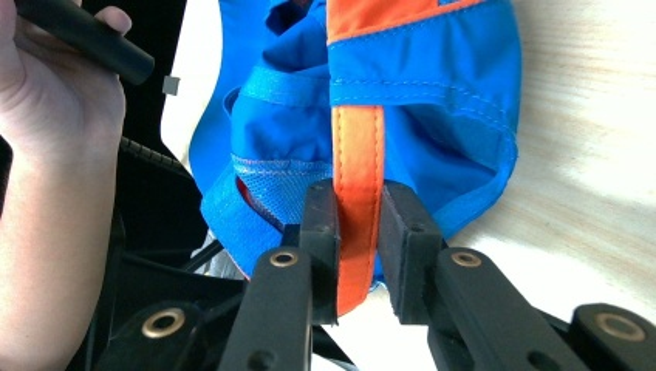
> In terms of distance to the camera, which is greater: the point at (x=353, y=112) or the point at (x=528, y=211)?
the point at (x=528, y=211)
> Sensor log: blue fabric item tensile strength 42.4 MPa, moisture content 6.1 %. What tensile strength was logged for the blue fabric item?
The logged tensile strength of the blue fabric item is 42.4 MPa.
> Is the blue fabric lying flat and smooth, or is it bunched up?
Bunched up
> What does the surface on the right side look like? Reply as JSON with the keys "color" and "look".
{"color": "pale beige", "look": "wood grain"}
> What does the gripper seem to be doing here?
Gripping an orange strap
